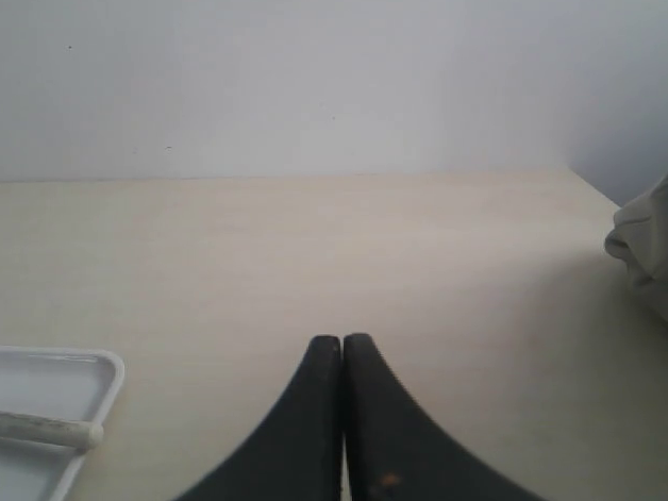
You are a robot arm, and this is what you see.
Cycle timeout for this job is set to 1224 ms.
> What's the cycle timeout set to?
1224 ms
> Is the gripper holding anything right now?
No, it's empty.
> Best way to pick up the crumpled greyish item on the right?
Pinch a fold gently, then lift slowly.
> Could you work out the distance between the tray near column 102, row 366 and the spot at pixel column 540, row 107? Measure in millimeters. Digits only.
603
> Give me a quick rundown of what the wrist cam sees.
A mostly bare, light wood-toned table with a plain pale wall behind it. Part of a white tray-like item with a pale bar across it is at the lower left, and a crumpled greyish item is at the right edge. The dark gripper fingers come in from the bottom centre.
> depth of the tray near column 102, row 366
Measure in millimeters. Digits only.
388
